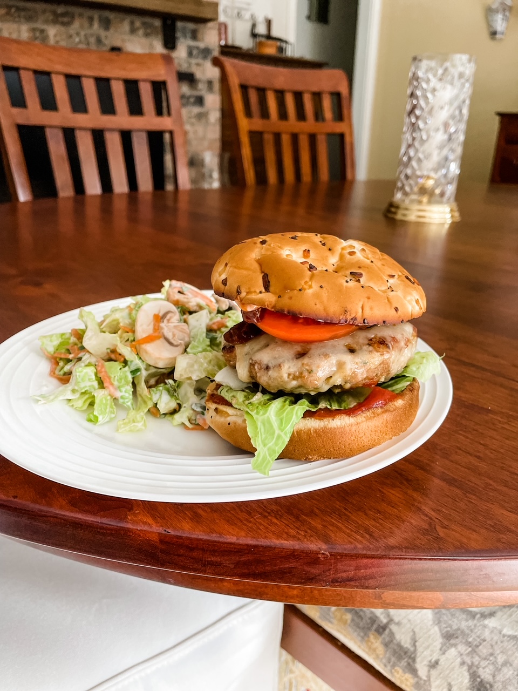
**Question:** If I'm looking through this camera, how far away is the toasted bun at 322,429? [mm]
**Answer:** 355 mm

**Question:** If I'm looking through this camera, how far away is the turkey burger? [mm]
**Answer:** 378 mm

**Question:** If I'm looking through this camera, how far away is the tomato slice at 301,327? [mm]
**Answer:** 375 mm

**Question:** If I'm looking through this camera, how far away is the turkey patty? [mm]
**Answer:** 374 mm

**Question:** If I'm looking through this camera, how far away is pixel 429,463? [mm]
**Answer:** 349 mm

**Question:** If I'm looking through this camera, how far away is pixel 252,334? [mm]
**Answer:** 398 mm

